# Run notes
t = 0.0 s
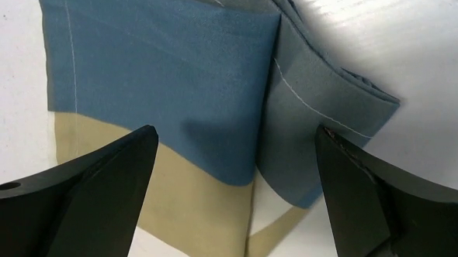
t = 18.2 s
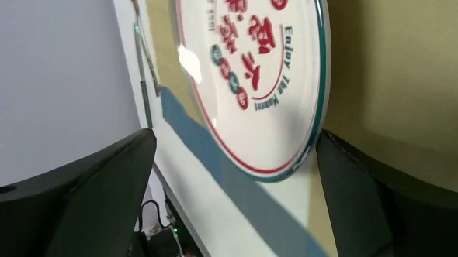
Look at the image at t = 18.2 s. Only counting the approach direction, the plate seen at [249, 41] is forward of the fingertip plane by 8.3 cm.
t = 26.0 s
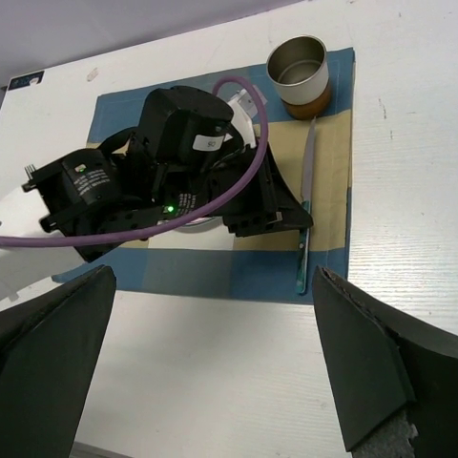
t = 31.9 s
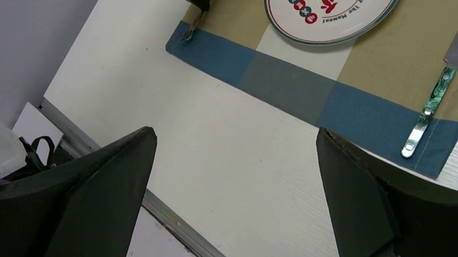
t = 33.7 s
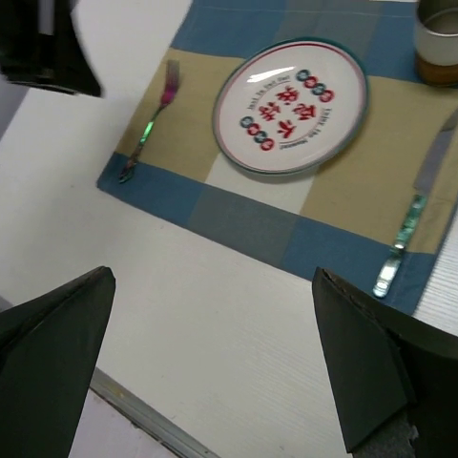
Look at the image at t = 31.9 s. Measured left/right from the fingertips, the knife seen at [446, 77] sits 23.3 cm to the right.
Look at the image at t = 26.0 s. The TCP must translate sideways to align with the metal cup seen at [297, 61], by 9.7 cm to the right.
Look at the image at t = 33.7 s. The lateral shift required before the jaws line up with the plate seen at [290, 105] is 8.5 cm to the right.
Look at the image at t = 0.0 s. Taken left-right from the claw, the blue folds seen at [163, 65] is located 3.9 cm to the left.
